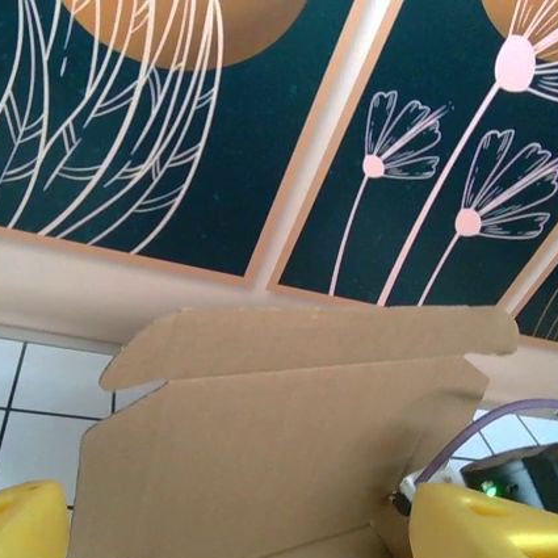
(1) what depth is the cardboard near <231, 491> at
Report lengths in cm. Format: JSON
Solution: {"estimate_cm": 37.1}
(2) How far should you strafe to line up with the cardboard near <231, 491>, in cm? Format: JSON Use signs: + is left.
Solution: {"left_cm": 0.2}
